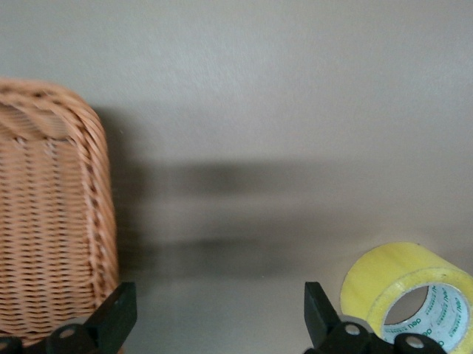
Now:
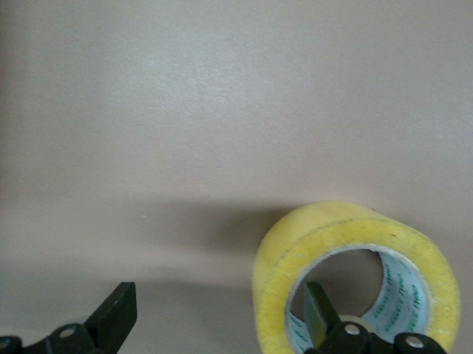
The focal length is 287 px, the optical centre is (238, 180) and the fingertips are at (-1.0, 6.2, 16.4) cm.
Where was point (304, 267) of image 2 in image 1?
[390, 303]
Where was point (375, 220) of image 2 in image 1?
[432, 268]
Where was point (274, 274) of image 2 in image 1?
[373, 310]
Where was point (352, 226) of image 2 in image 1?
[419, 274]
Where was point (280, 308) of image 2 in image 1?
[377, 329]
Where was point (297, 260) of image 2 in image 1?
[386, 300]
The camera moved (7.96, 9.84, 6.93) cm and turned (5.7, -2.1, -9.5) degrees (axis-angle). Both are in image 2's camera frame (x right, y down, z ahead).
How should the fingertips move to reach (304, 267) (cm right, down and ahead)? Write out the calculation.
In image 1: (390, 303)
Lens distortion: small
Corrected for the turn = (390, 303) rotated by (-5.7, 2.1, 9.5) degrees = (386, 368)
Shift in y = 368 - 267 = 101 px
Pixels from centre = 368 - 180 = 188 px
Depth = (focal length · move down - pixels from centre · move ahead) / shift = (287 · 9.84 - 188 · 6.93) / 101 = (2824.08 - 1302.84) / 101 = 1521.24 / 101 = 15.1 cm
Right of the camera = (x - centre x) · depth / focal length = (304 - 238) · 15.1 / 287 = 3.5 cm
Down from the camera = (y - centre y) · depth / focal length = (267 - 180) · 15.1 / 287 = 4.6 cm
Offset = (right, down, depth) - fingertips = (3.5, 4.6, 15.1) - (-1.0, 6.2, 16.4) = (4.5, -1.6, -1.3) cm
Would closing now pinch that exact spot? maybe
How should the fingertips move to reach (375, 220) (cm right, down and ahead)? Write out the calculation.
In image 1: (432, 268)
Lens distortion: small
Corrected for the turn = (432, 268) rotated by (-5.7, 2.1, 9.5) degrees = (436, 337)
Shift in y = 337 - 220 = 117 px
Pixels from centre = 337 - 180 = 157 px
Depth = (focal length · move down - pixels from centre · move ahead) / shift = (287 · 9.84 - 157 · 6.93) / 117 = (2824.08 - 1088.01) / 117 = 1736.07 / 117 = 14.8 cm
Right of the camera = (x - centre x) · depth / focal length = (375 - 238) · 14.8 / 287 = 7.1 cm
Down from the camera = (y - centre y) · depth / focal length = (220 - 180) · 14.8 / 287 = 2.1 cm
Offset = (right, down, depth) - fingertips = (7.1, 2.1, 14.8) - (-1.0, 6.2, 16.4) = (8.1, -4.1, -1.6) cm
Would closing now pinch that exact spot? no
